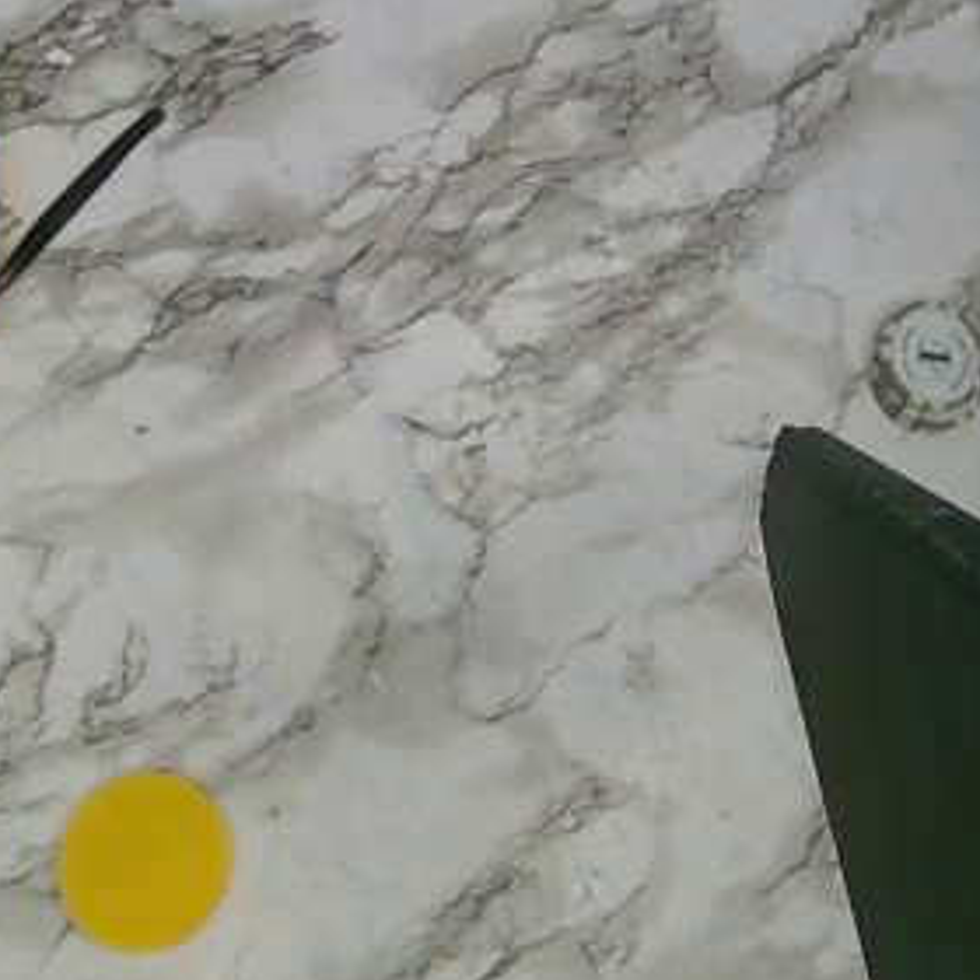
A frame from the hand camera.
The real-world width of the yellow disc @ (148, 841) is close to 4.9 centimeters.
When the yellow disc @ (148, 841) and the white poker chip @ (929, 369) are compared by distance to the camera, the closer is the yellow disc.
